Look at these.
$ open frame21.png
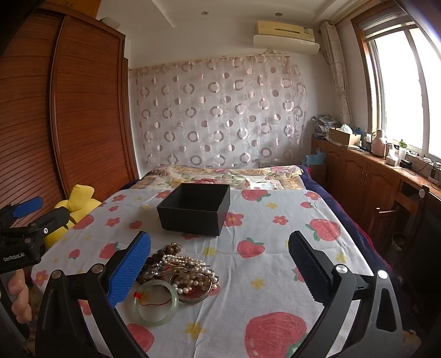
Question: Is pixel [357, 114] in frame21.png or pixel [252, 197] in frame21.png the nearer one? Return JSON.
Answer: {"answer": "pixel [252, 197] in frame21.png"}

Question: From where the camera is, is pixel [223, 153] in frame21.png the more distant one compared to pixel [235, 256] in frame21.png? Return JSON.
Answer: {"answer": true}

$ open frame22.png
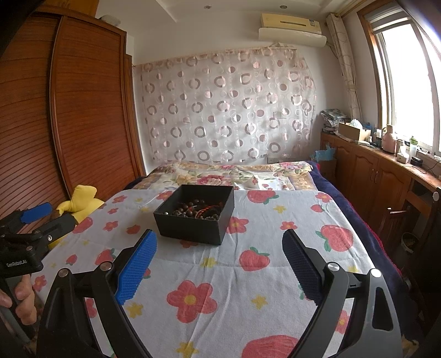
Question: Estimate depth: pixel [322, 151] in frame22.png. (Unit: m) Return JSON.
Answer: {"answer_m": 1.57}

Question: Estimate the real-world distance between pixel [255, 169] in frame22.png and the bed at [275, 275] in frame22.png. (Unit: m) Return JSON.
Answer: {"answer_m": 1.20}

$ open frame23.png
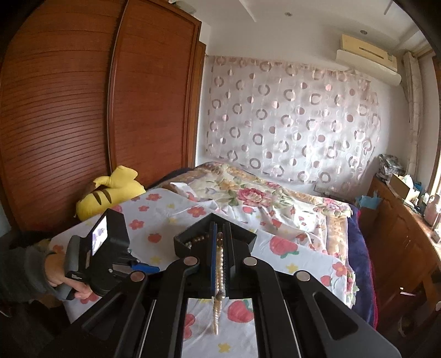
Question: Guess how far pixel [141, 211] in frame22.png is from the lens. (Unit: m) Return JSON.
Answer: {"answer_m": 0.41}

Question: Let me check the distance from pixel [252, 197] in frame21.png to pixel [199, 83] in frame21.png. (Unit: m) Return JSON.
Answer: {"answer_m": 1.96}

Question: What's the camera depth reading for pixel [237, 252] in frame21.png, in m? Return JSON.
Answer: {"answer_m": 0.28}

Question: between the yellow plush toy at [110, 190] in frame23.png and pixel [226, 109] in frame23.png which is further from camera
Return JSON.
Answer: {"answer": "pixel [226, 109] in frame23.png"}

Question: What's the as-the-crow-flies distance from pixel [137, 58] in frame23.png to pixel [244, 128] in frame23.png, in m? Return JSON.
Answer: {"answer_m": 1.59}

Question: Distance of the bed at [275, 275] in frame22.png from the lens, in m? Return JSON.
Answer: {"answer_m": 0.22}

